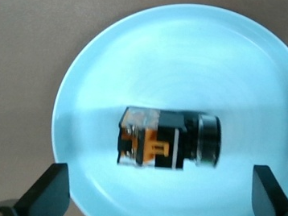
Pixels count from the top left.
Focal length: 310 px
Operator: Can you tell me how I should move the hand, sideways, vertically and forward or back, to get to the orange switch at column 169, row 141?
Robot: right: 0.003 m, up: 0.010 m, forward: 0.035 m
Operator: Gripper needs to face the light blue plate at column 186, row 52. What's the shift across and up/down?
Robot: right: 0.014 m, up: 0.065 m
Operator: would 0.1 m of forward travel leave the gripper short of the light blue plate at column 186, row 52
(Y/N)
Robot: N
